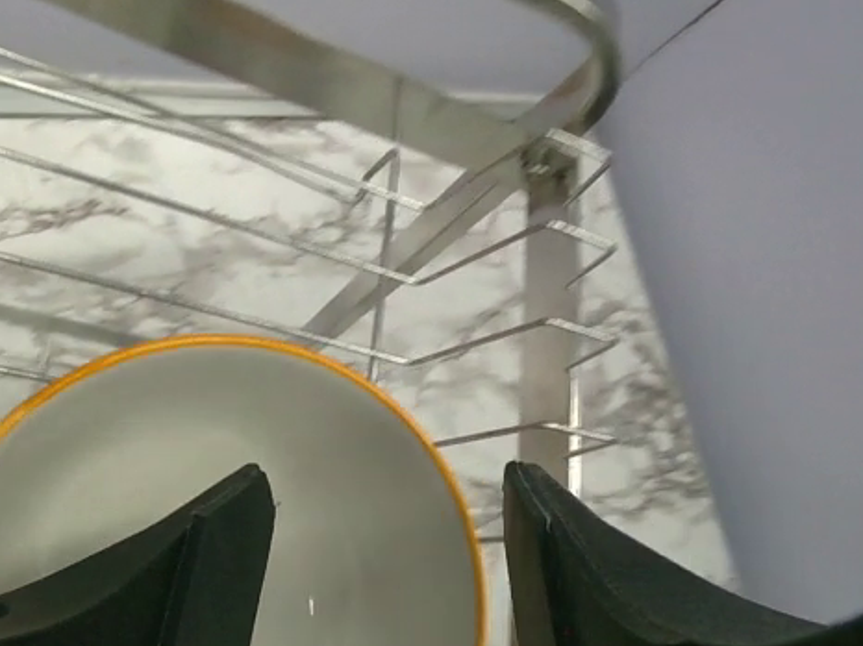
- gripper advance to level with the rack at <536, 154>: 5 in
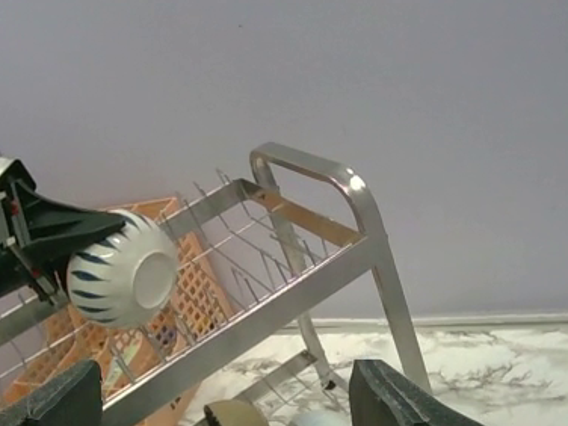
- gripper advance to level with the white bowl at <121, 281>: 10 in
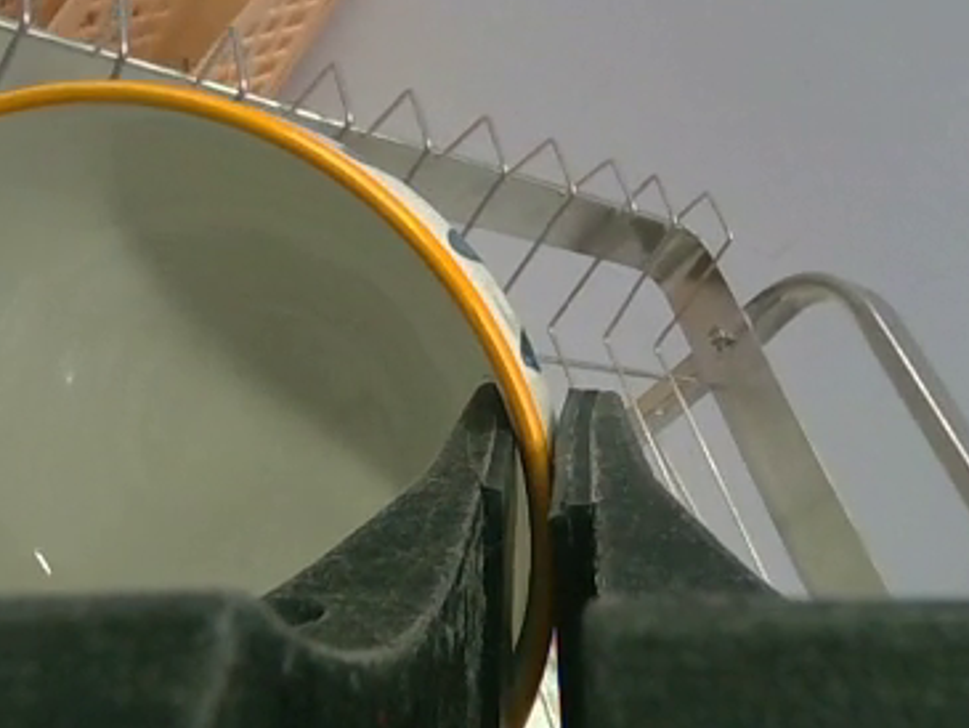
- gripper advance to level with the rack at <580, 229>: 7 in
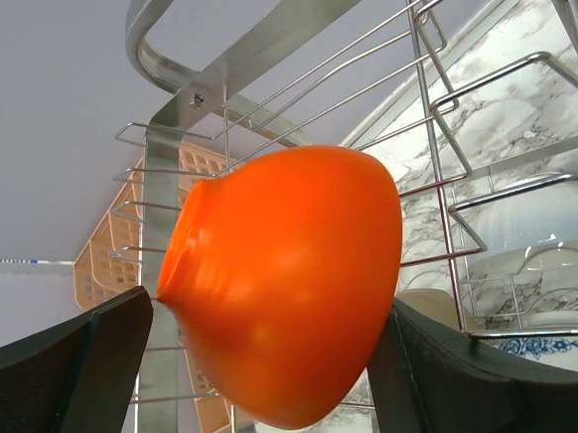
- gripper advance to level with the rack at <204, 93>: 6 in
